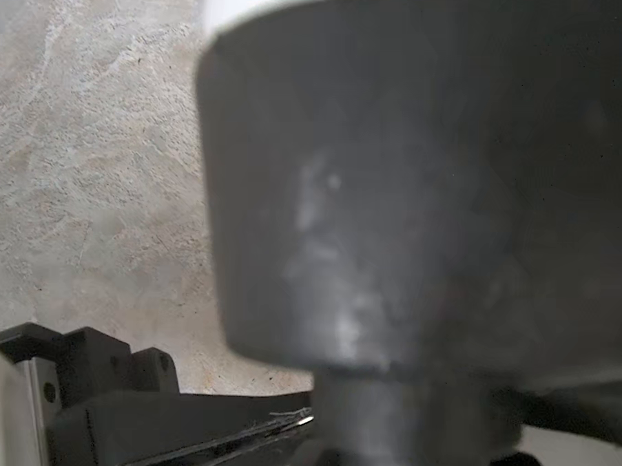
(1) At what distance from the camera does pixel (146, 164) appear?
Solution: 30.7 cm.
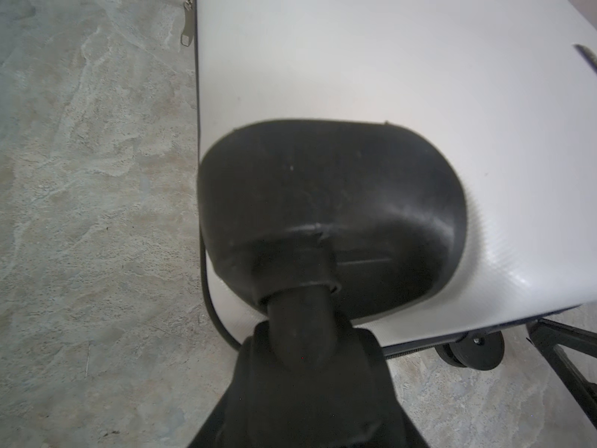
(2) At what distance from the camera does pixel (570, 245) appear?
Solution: 7.5 cm.
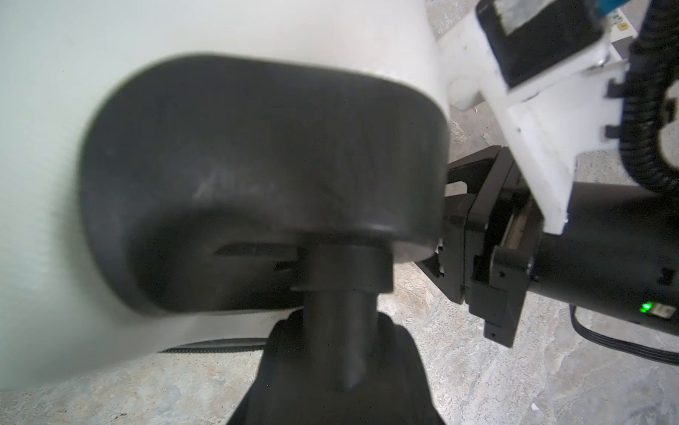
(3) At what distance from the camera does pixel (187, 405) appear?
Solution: 20.3 cm.
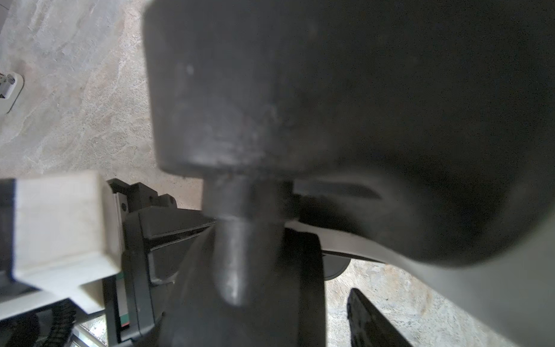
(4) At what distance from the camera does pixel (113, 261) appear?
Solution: 6.7 cm.
